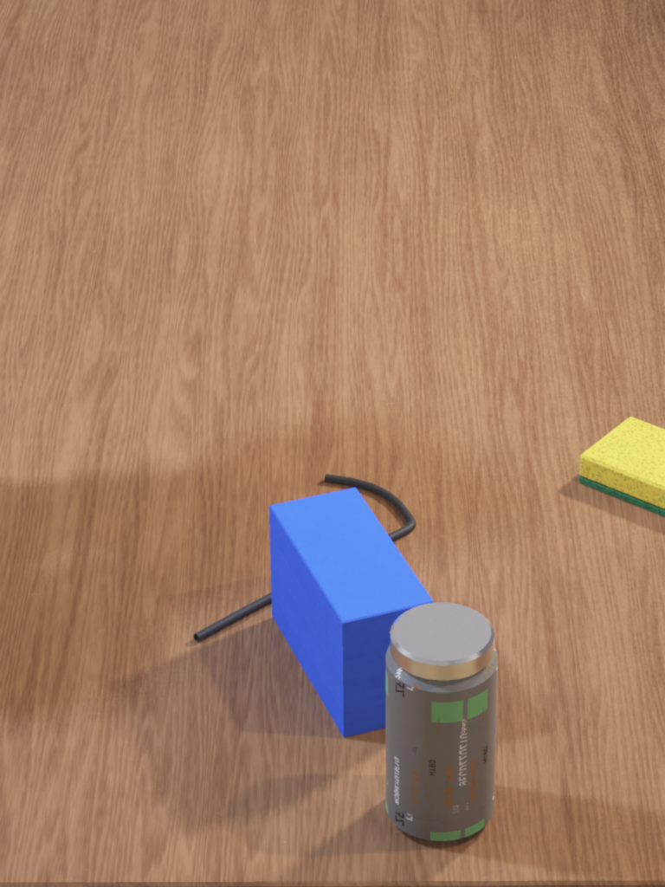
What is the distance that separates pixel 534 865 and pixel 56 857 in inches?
11.53

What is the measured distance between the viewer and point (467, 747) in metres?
1.584

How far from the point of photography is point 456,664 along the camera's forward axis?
5.087 feet

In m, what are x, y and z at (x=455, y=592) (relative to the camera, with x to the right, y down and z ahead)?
(0.086, 0.105, 1.848)

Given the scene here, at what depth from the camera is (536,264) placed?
224.9 centimetres

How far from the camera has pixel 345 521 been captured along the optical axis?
5.769 ft

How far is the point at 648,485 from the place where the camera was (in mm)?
1919

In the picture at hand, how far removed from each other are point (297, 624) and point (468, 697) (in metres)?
0.230

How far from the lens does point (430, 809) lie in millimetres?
1606

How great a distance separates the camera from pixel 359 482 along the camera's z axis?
195.7cm

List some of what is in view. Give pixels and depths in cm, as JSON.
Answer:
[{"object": "jar", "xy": [441, 721], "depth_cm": 156.9}]

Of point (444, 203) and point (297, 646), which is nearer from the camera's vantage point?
point (297, 646)

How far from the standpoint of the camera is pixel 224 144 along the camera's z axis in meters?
2.451

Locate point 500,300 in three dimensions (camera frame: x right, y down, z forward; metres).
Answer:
(0.140, -0.119, 2.198)

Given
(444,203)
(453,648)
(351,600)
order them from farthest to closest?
(444,203)
(351,600)
(453,648)

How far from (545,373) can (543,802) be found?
52.3 cm

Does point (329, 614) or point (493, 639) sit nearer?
point (493, 639)

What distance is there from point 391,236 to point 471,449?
0.348 metres
